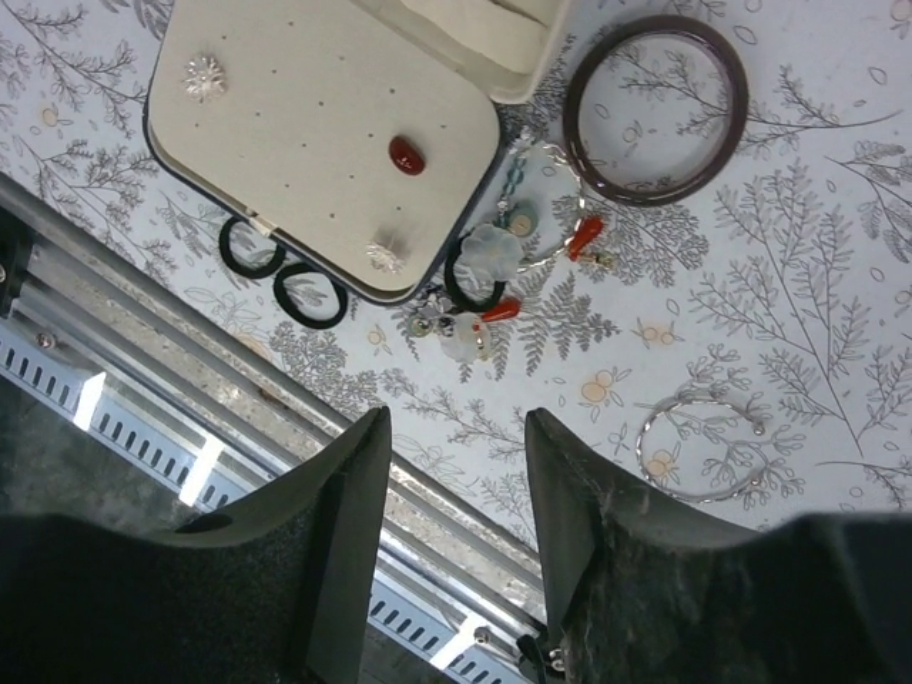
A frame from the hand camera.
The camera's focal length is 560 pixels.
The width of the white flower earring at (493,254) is 30 millimeters.
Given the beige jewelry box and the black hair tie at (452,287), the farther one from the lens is the black hair tie.
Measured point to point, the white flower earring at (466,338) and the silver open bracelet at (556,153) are 103 millimeters apart.
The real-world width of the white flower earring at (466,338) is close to 27 millimeters.
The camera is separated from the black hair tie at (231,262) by 315 millimeters.
